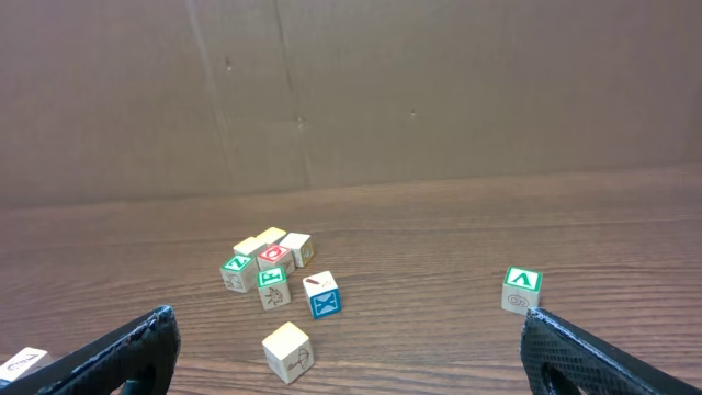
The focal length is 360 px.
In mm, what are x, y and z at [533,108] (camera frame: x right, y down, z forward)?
(286, -135, 544)

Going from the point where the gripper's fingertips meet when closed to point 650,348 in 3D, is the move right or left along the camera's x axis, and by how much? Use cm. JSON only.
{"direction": "right", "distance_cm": 23.8}

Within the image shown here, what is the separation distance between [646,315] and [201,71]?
0.657 m

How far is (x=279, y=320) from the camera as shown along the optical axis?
0.359m

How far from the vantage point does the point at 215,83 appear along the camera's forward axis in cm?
59.6

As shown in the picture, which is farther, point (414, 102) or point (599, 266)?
point (414, 102)

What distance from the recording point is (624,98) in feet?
1.714

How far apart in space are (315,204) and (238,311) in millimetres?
248

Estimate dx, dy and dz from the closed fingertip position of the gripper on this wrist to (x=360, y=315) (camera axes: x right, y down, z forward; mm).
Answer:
(13, 83, 256)

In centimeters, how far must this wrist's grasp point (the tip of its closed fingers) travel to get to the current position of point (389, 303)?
27.9

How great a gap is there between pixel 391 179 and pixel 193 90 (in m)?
0.373

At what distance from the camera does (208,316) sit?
378 millimetres

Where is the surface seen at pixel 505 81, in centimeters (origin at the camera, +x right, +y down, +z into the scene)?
(23.7, -17.2, 53.3)

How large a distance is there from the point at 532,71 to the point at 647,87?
165 millimetres

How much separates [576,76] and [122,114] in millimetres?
760

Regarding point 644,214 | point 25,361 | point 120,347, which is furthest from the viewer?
point 644,214

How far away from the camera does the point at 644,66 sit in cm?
50.2

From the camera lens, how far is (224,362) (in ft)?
1.052

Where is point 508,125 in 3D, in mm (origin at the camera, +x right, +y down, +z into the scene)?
(254, -111, 560)

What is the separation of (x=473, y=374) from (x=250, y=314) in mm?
223

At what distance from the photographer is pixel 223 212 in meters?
0.610

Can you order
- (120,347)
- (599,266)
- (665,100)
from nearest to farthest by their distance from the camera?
(120,347), (599,266), (665,100)

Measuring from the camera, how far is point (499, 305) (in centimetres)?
33.8

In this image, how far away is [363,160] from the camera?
618 millimetres

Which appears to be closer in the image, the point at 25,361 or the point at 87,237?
the point at 25,361

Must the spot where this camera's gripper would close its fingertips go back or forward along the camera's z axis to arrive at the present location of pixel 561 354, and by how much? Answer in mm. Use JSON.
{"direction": "back", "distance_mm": 18}

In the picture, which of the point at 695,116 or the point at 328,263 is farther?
the point at 695,116
